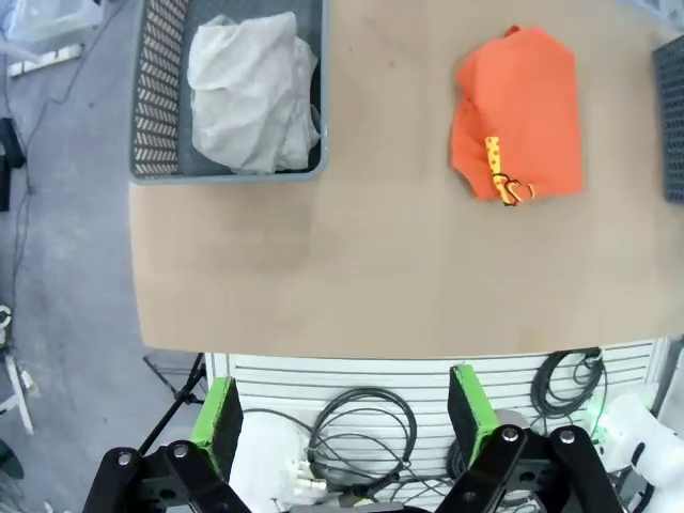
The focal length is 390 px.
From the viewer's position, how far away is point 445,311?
1.721ft

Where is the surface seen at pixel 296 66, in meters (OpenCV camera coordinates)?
(-0.050, -0.216, 0.400)

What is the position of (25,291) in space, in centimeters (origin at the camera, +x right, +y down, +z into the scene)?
(-156.0, 16.9, 144.6)

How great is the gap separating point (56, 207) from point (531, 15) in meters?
1.816

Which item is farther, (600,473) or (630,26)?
(630,26)

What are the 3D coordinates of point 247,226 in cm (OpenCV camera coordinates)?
(-12.5, -4.2, 50.8)

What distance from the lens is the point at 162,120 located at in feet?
1.428

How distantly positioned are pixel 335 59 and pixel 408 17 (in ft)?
0.400

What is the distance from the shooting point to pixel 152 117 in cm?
40.8

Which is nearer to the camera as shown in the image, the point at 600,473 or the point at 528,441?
the point at 600,473

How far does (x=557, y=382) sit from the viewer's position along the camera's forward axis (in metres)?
0.691

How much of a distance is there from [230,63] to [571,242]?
0.511 meters

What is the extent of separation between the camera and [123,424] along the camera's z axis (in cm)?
154.8

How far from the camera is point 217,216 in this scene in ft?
1.663

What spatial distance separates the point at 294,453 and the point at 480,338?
15.43 inches

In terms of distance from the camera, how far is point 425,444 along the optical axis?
72.3cm

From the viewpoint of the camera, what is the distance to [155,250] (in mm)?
516

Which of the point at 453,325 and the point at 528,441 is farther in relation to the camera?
the point at 453,325

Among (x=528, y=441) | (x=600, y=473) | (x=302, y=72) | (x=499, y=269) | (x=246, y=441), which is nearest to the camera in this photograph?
(x=600, y=473)

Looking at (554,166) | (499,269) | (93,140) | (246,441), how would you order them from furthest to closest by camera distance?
(93,140) > (246,441) > (499,269) > (554,166)

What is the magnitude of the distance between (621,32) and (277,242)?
26.20 inches

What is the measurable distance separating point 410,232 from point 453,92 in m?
0.201

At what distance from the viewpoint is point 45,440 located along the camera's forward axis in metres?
1.607
